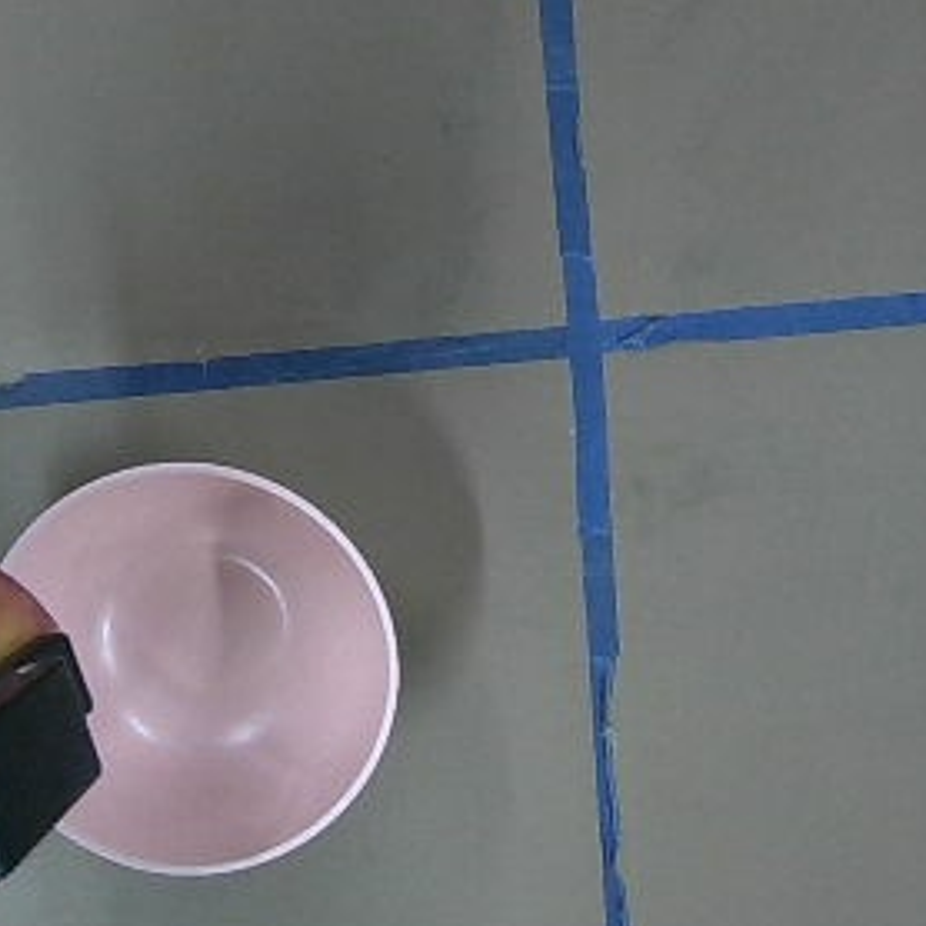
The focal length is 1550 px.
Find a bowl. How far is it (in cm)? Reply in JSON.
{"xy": [224, 621], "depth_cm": 48.9}
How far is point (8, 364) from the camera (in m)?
0.474
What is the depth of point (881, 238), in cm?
47.4
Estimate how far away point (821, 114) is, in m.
0.468
